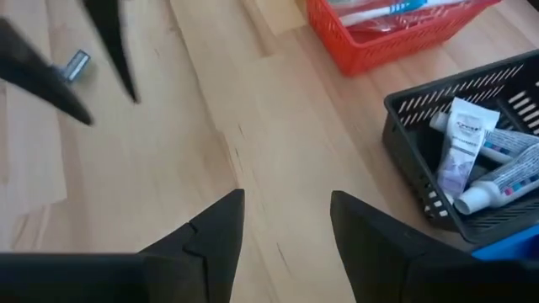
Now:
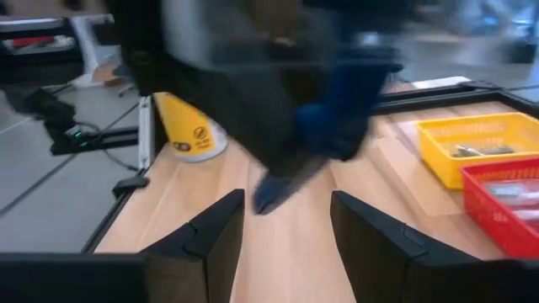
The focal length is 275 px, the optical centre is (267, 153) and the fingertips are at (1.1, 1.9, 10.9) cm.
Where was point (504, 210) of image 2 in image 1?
[334, 19]
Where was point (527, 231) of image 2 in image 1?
[348, 38]
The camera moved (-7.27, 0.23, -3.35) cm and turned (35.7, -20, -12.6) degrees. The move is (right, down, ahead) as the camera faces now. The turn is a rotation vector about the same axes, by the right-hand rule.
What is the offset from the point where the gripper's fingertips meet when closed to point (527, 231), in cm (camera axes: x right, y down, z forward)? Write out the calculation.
Match in image 1: (348, 38)
Lens distortion: small
Without the rotation = (348, 38) rotated by (-35.7, 20, 12.6) degrees = (473, 249)
Disparity in x = 473 − 527 = -54 px
Pixels from centre = 473 − 267 = 206 px
Depth = (focal length × move right − pixels from centre × move ahead) ÷ disparity = (275 × (-7.27) − 206 × (-3.35)) ÷ (-54) = (-1999.25 − (-690.1)) ÷ (-54) = -1309.15 ÷ (-54) = 24.2 cm
Right of the camera ≈ 23.2 cm
Down from the camera ≈ 7.0 cm
From the fingertips = (right, down, depth) − fingertips = (23.2, 7.0, 24.2) − (1.1, 1.9, 10.9) = (22.1, 5.1, 13.3) cm
Between the fingers? no
